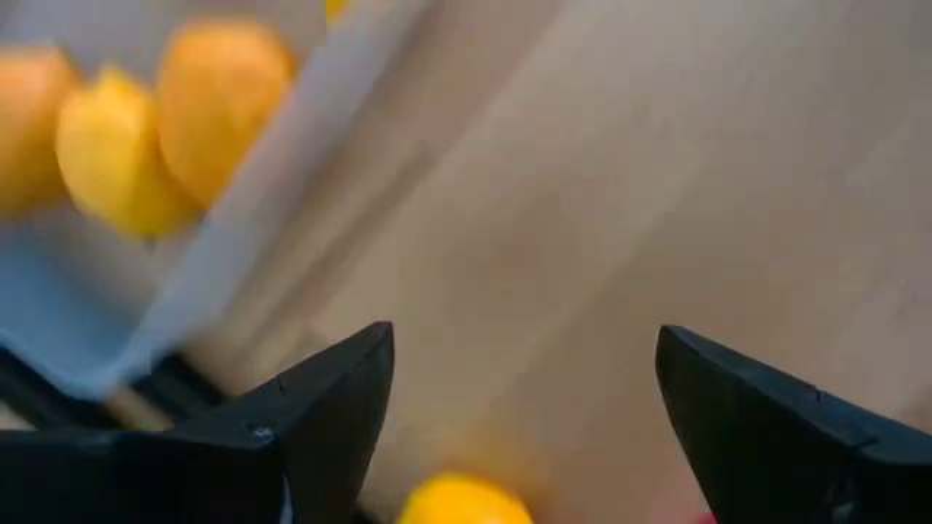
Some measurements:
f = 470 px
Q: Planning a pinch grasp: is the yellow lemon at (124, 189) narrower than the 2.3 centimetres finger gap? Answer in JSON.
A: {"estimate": false}
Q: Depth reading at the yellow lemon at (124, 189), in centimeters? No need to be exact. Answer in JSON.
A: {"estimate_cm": 19}
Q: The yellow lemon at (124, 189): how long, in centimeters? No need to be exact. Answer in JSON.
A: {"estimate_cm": 6}
